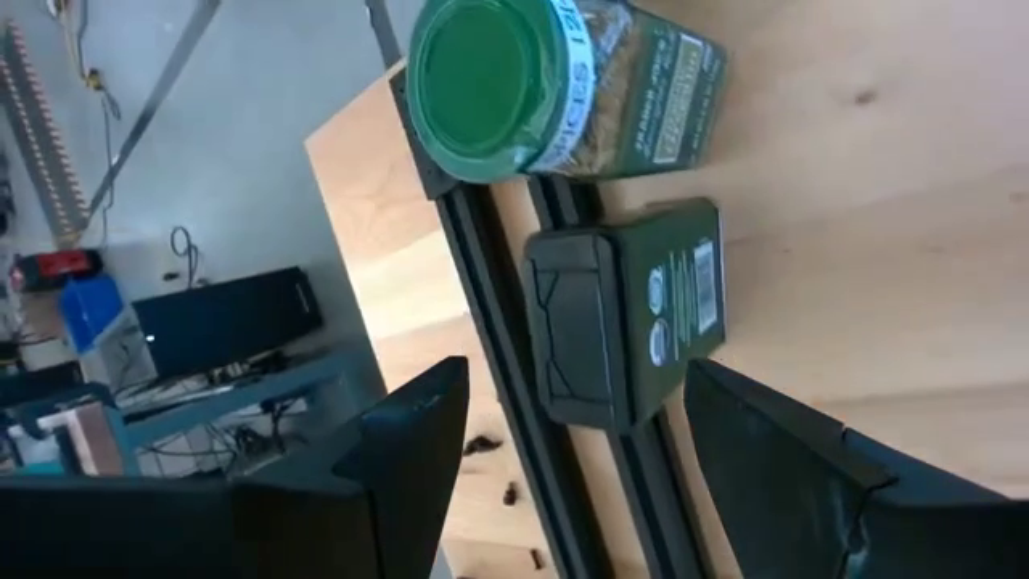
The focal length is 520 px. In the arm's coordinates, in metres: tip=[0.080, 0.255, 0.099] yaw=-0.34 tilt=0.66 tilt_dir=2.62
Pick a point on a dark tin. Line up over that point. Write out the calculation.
Dark tin: at (632, 314)
Where the gripper would land: (664, 327)
Offset right in the picture ~ -0.004 m
Offset up in the picture ~ 0.006 m
Picture right, in the arm's axes = (cos(yaw), sin(yaw)) = (cos(-0.34), sin(-0.34)) = (0.943, -0.333)
Picture up, in the arm's axes = (-sin(yaw), cos(yaw)) = (0.333, 0.943)
Move = offset right * picture right + offset up * picture up = -0.004 * (0.943, -0.333) + 0.006 * (0.333, 0.943) = (-0.002, 0.007) m
Goal = tip + move = (0.080, 0.255) + (-0.002, 0.007) = (0.078, 0.262) m
Distance to move = sqrt((-0.002)**2 + 0.007**2) = 0.007 m
Lined up to begin with (within 0.02 m)? 0.007 < 0.02, so yes
